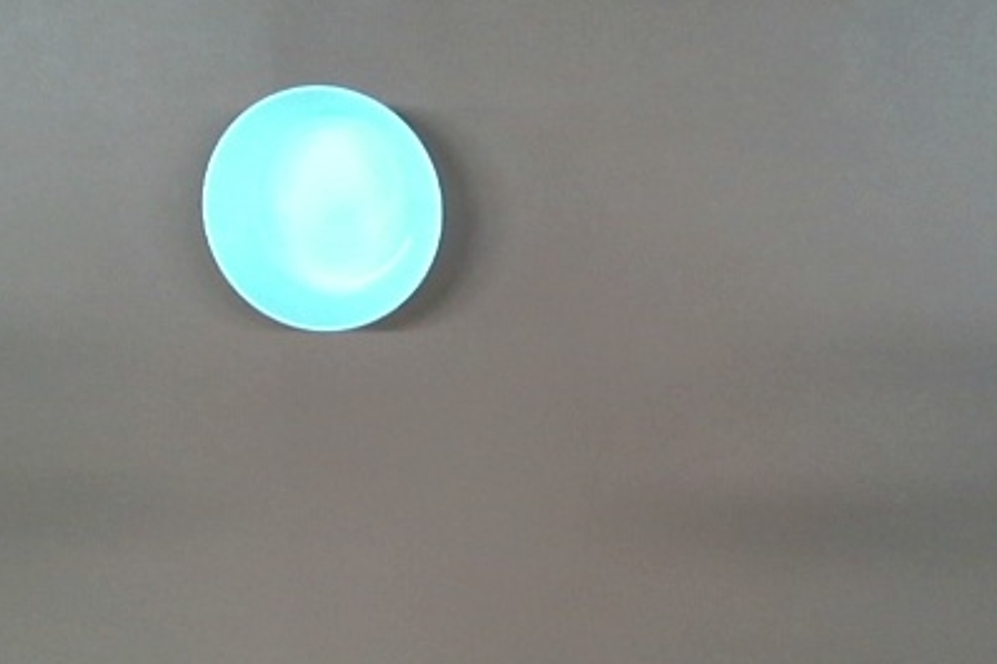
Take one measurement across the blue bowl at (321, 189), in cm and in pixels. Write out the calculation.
Real size ≈ 12.0 cm
Edges: (234, 120), (408, 294)
Size in pixels = √((408 - 234)² + (294 - 120)²) = 246 px
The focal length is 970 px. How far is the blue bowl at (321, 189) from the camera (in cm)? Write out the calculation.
Distance = focal length × real size / size in pixels = 970 × 12.0 / 246 = 47.3 cm
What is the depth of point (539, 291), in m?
0.530
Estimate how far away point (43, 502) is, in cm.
57.7
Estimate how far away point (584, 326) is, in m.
0.534
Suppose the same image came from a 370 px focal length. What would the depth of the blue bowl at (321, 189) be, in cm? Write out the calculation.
Distance = focal length × real size / size in pixels = 370 × 12.0 / 246 = 18.0 cm
